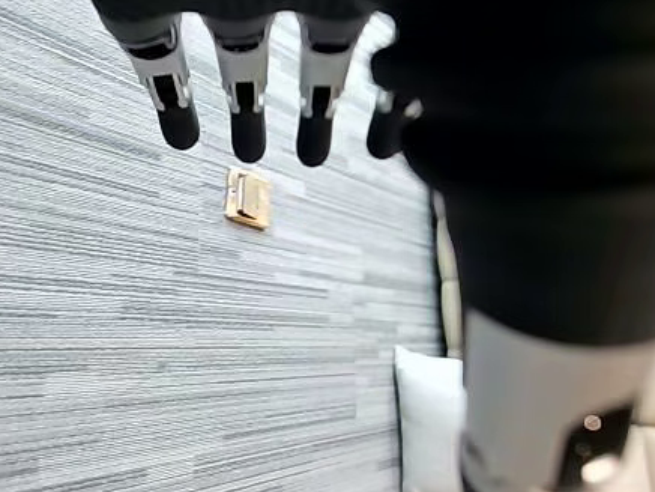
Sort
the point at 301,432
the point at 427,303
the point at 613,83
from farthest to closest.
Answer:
the point at 427,303 → the point at 301,432 → the point at 613,83

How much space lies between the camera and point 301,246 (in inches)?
42.57

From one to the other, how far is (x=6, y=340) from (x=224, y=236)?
1.308ft

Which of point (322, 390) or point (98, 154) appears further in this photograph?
point (322, 390)

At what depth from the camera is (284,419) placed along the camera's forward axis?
98.2cm

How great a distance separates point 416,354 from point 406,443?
0.228 meters

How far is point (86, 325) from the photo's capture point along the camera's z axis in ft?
2.313

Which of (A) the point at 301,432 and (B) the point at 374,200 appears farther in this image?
(B) the point at 374,200

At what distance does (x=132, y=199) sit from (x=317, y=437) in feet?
2.113

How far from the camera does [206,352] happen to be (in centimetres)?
85.9

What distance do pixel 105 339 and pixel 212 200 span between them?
0.318 metres

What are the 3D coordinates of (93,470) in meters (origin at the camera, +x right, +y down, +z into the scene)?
(-0.343, 0.327, 0.691)

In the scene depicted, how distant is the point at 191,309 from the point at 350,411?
51.3 cm

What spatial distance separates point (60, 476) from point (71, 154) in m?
0.468

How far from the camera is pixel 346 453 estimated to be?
43.92 inches

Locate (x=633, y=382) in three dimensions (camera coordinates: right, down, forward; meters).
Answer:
(0.037, 0.016, 0.058)

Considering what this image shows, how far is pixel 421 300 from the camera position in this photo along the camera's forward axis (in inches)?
57.78

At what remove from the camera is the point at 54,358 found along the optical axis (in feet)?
2.188

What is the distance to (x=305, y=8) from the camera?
9.3cm

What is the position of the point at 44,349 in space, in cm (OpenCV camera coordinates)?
(-40.0, 14.6, 65.8)

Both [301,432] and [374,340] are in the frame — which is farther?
[374,340]

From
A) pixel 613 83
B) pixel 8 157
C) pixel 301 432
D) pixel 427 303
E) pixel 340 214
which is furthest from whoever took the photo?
pixel 427 303

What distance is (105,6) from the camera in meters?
0.098
